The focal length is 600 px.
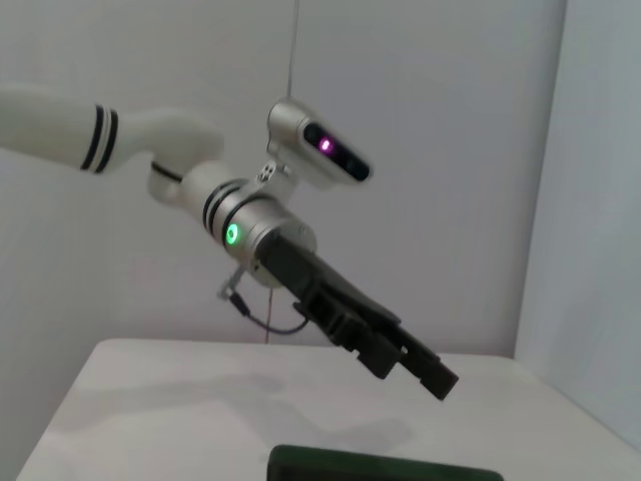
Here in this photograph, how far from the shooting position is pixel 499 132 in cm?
84.9

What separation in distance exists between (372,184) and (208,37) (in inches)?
11.24

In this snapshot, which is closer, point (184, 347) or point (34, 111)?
point (34, 111)

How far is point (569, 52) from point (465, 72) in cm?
13.4

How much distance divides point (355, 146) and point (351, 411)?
0.353 metres

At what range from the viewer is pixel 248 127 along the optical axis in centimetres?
79.9

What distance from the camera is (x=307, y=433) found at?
0.612 metres

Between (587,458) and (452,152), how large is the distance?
16.58 inches

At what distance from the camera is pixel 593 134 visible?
74.5cm

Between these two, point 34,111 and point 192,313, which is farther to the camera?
point 192,313

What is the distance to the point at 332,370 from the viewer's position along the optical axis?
0.780m

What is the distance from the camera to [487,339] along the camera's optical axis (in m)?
0.906

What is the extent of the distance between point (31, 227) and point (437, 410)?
1.811 ft

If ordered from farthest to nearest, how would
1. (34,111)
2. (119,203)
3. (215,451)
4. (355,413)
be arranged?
(119,203) → (355,413) → (215,451) → (34,111)

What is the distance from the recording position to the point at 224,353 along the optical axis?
0.799 meters

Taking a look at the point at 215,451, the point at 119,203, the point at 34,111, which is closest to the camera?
the point at 34,111

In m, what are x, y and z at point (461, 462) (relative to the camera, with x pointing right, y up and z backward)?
(0.129, -0.211, -0.588)

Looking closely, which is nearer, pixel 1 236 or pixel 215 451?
pixel 215 451

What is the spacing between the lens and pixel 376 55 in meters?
0.806

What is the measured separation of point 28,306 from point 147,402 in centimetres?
27.2

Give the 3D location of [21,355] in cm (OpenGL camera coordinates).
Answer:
(-40.6, -14.9, -81.3)

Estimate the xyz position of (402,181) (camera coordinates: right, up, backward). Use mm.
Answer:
(104, 85, -845)

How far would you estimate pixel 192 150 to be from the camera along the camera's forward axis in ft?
1.831
